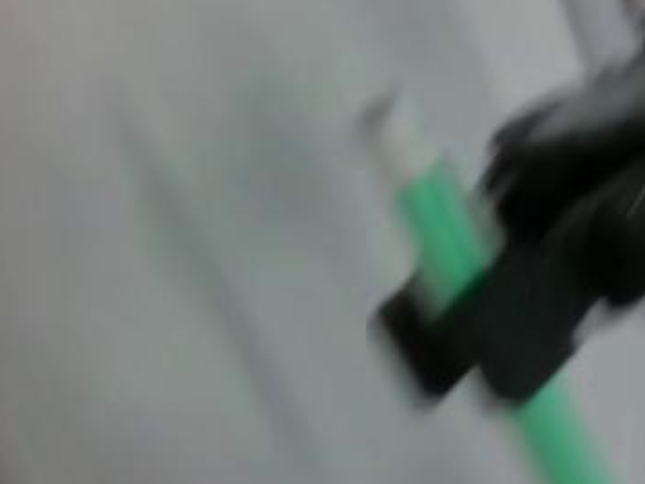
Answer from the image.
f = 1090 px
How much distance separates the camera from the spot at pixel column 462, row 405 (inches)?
That's 18.9 inches.
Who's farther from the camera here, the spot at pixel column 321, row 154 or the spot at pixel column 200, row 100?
The spot at pixel column 321, row 154 is the farther one.
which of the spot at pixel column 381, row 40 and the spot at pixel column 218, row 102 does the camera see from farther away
the spot at pixel column 381, row 40
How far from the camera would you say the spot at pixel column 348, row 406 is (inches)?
15.9 inches or so.
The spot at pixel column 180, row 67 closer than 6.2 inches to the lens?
no
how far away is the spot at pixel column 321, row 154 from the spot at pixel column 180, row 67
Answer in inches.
Roughly 3.2 inches.
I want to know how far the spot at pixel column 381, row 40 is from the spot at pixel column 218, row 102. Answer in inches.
That's roughly 5.1 inches.
